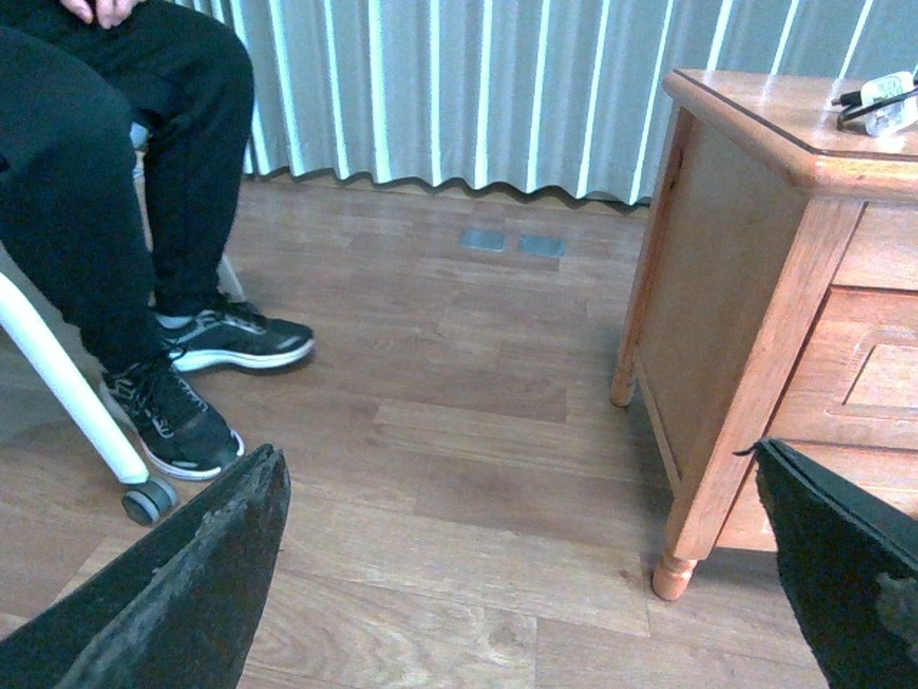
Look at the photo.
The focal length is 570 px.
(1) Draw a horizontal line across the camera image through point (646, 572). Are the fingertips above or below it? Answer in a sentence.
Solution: The fingertips appear above point (646, 572) in the camera image.
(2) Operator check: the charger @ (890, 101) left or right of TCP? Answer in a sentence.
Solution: For alignment with the charger @ (890, 101), the direction of travel is right.
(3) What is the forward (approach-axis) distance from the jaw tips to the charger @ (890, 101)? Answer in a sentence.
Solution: Only counting the approach direction, the charger @ (890, 101) is forward of the fingertip plane by 34.4 cm.
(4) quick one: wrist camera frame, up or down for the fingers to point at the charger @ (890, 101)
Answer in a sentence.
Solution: Pointing the TCP at the charger @ (890, 101) means moving it in the image up.
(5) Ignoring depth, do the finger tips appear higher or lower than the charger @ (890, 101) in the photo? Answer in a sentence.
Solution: In the photo, the finger tips appear lower than the charger @ (890, 101).
